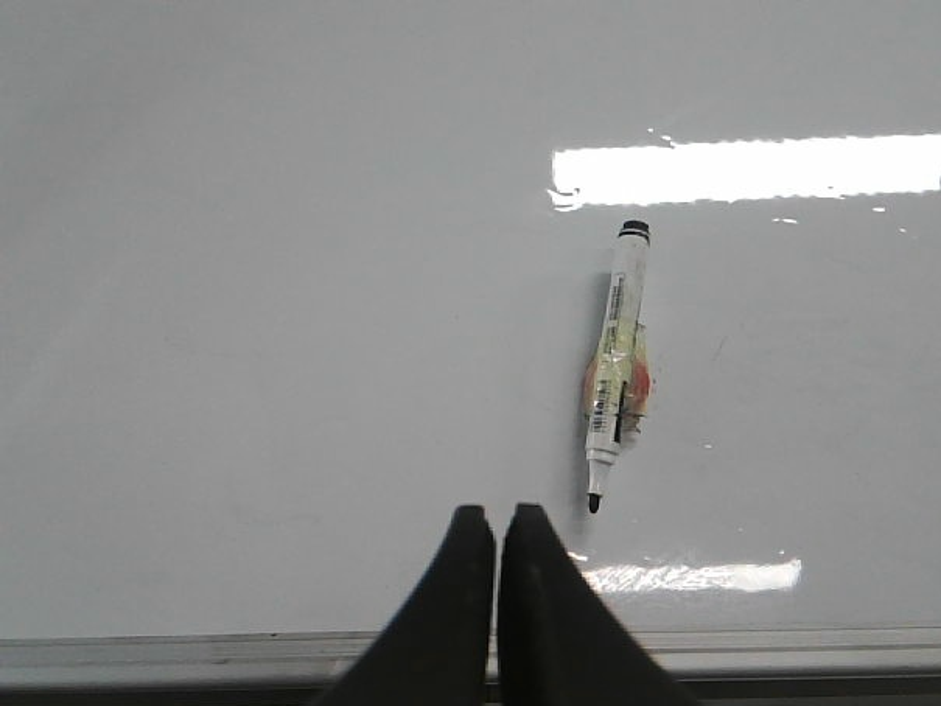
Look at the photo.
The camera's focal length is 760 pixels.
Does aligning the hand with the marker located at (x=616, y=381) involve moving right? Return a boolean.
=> true
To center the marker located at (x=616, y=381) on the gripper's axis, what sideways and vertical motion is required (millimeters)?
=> Go 55 millimeters to the right and 62 millimeters down.
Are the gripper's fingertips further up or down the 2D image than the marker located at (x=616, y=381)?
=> The gripper's fingertips are further down in the 2D image.
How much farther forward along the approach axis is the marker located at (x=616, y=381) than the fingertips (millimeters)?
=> 210 millimeters or so.
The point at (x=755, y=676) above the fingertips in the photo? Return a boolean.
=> False.
